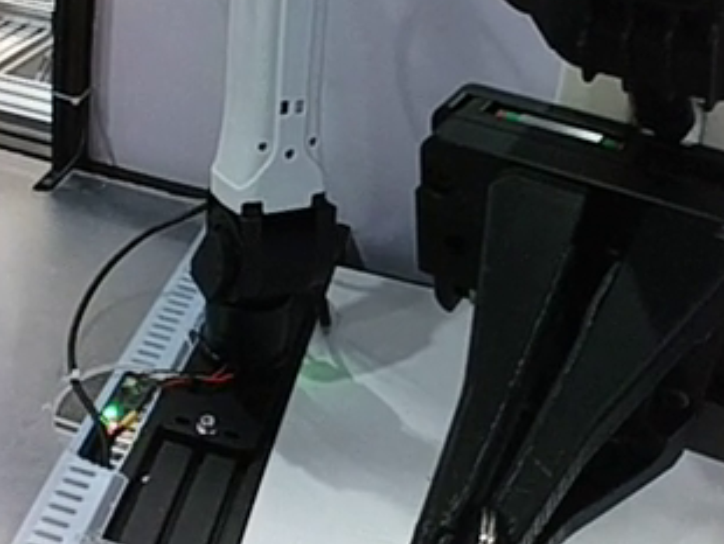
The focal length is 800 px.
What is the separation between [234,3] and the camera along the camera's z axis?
444 millimetres

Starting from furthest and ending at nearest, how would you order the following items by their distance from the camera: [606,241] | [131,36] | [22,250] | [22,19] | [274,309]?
[22,19]
[131,36]
[22,250]
[274,309]
[606,241]

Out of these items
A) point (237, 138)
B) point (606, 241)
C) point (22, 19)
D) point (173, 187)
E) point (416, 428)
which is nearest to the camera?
point (606, 241)

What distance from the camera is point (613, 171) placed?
15.0 centimetres

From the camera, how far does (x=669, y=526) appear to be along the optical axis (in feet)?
1.722

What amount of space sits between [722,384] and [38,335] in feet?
1.743

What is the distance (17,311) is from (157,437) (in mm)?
170

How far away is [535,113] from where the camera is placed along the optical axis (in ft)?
0.552

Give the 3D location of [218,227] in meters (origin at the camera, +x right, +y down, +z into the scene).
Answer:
(-0.091, -0.027, 0.499)

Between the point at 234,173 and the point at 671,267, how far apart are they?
371mm

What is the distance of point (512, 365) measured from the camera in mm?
133

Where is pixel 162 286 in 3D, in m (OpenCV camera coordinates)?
(-0.168, 0.014, 0.662)

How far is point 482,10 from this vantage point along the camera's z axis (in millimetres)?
636

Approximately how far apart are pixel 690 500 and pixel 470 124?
0.488 meters

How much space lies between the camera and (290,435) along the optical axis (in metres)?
0.553

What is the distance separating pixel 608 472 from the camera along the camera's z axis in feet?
0.510

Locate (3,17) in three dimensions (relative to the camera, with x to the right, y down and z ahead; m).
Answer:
(-0.536, -0.355, 1.055)

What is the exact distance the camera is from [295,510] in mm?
499

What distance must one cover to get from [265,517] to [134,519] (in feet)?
0.269

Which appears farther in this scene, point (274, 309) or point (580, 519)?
point (274, 309)

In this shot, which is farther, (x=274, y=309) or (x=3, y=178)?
(x=3, y=178)

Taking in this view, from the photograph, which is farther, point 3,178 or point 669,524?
point 3,178

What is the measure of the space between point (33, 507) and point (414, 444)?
0.869 feet
